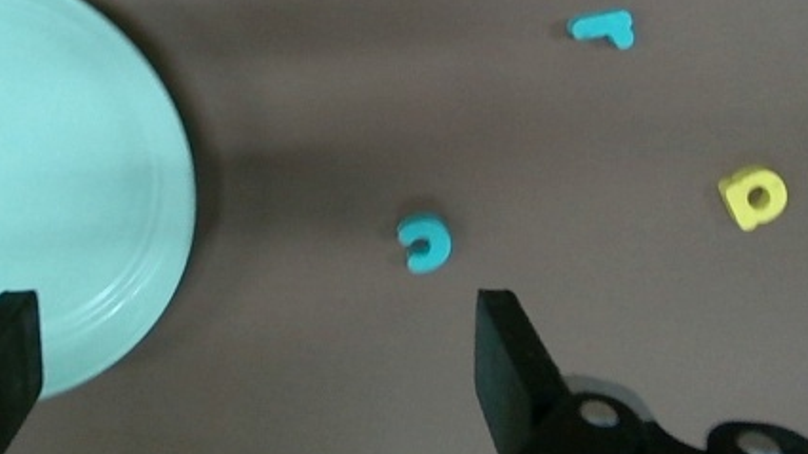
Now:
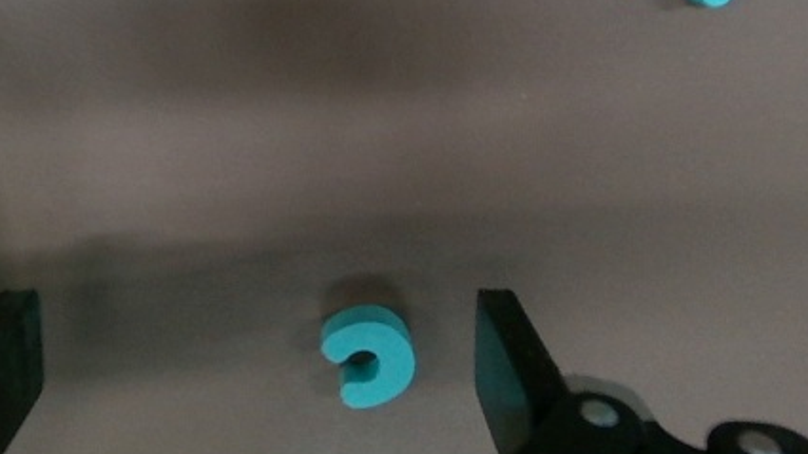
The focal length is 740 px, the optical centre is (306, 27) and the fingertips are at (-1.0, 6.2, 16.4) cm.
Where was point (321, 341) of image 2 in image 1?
[398, 231]
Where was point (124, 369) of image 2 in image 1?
[282, 234]
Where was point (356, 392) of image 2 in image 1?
[417, 262]
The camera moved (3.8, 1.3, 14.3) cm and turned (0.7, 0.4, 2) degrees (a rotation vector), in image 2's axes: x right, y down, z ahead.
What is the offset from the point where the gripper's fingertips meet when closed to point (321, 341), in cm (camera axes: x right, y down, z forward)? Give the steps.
Same point in image 1: (398, 231)
Lens distortion: small
With the camera's turn undone = (398, 231) rotated by (-0.7, -0.4, -2) degrees = (400, 237)
Disparity in y = 237 - 341 = -104 px
Pixels from centre = 237 - 27 = 210 px
Depth = (focal length · move down - pixels from centre · move ahead) / disparity = (740 · 1.3 - 210 · 14.3) / (-104) = (962 - 3003) / (-104) = -2041 / (-104) = 19.6 cm
Right of the camera = (x - centre x) · depth / focal length = (321 - 306) · 19.6 / 740 = 0.4 cm
Down from the camera = (y - centre y) · depth / focal length = (341 - 27) · 19.6 / 740 = 8.3 cm
From the fingertips = (right, down, depth) - fingertips = (0.4, 8.3, 19.6) - (-1.0, 6.2, 16.4) = (1.4, 2.1, 3.2) cm
Would closing now pinch that exact spot? no
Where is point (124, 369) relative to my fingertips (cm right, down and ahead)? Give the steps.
Same point in image 1: (282, 234)
Lens distortion: small
With the camera's turn undone = (282, 234) rotated by (-0.7, -0.4, -2) degrees = (284, 245)
Disparity in x = 284 - 124 = 160 px
Pixels from centre = 284 - 306 = -22 px
Depth = (focal length · move right - pixels from centre · move ahead) / disparity = (740 · 3.8 - (-22) · 14.3) / 160 = (2812 - (-314.6)) / 160 = 3126.6 / 160 = 19.5 cm
Right of the camera = (x - centre x) · depth / focal length = (124 - 306) · 19.5 / 740 = -4.8 cm
Down from the camera = (y - centre y) · depth / focal length = (369 - 27) · 19.5 / 740 = 9.0 cm
From the fingertips = (right, down, depth) - fingertips = (-4.8, 9.0, 19.5) - (-1.0, 6.2, 16.4) = (-3.8, 2.8, 3.1) cm
Would closing now pinch that exact spot? no
